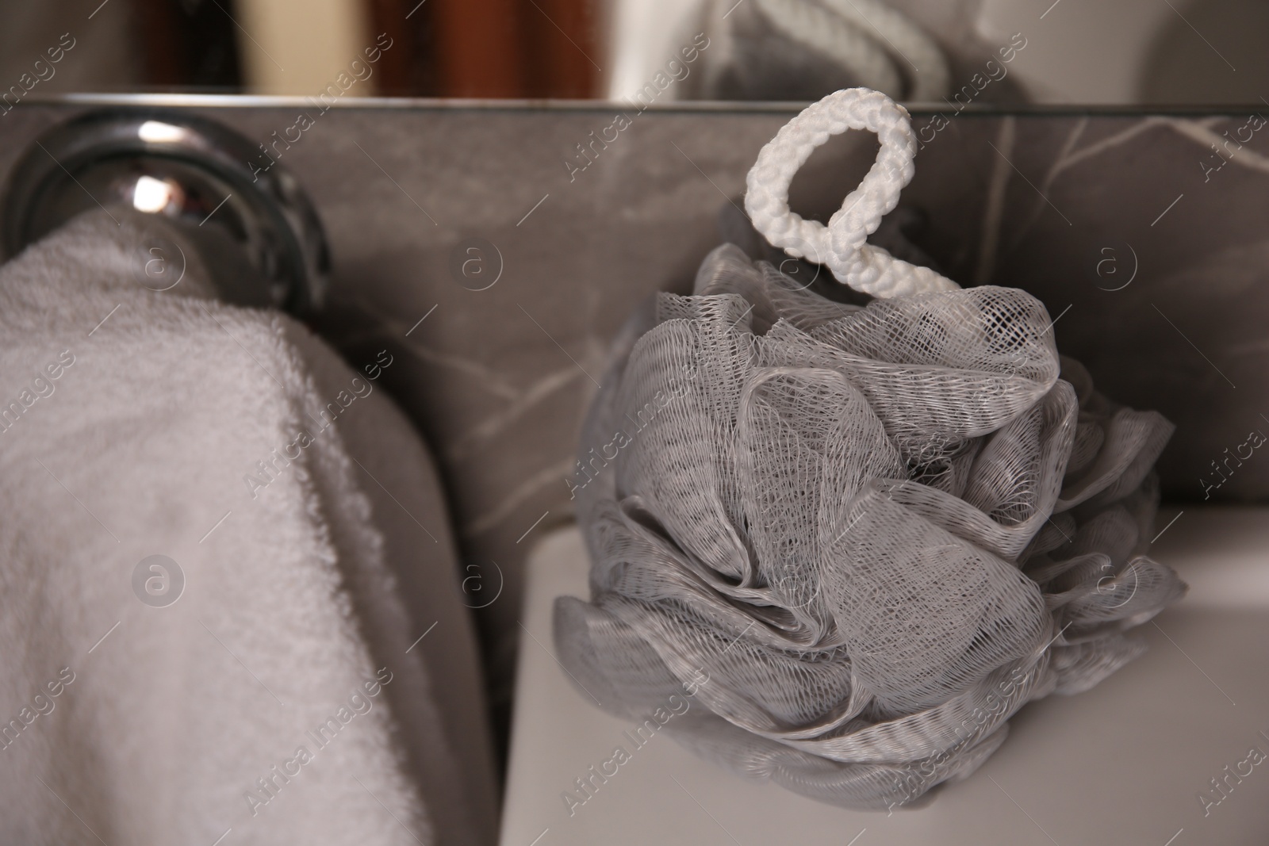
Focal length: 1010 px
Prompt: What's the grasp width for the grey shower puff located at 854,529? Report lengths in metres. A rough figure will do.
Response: 0.11

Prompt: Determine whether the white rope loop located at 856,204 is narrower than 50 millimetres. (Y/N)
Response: Y

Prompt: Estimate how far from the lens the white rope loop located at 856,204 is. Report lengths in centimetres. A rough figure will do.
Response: 19

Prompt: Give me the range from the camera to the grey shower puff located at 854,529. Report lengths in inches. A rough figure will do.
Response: 7

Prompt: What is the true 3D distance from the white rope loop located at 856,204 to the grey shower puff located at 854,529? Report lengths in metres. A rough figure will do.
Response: 0.06

